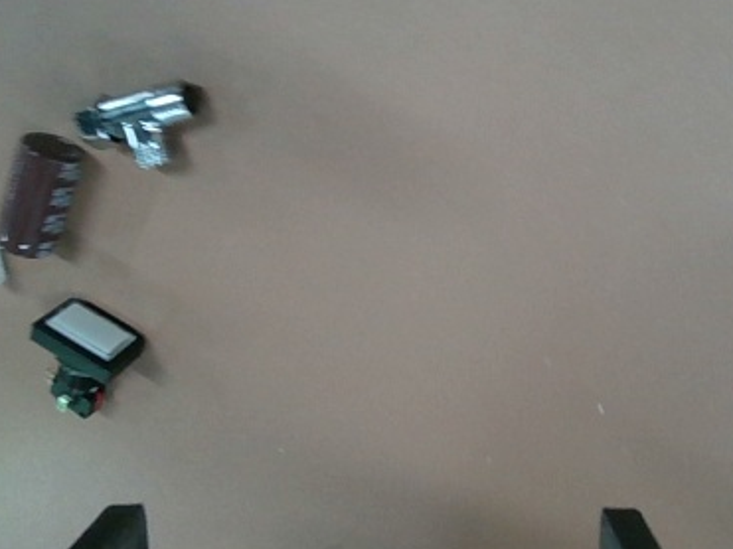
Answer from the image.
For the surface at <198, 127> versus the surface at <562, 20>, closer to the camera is the surface at <562, 20>.
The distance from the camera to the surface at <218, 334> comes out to 42.3 cm.
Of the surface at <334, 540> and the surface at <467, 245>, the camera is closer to the surface at <467, 245>.
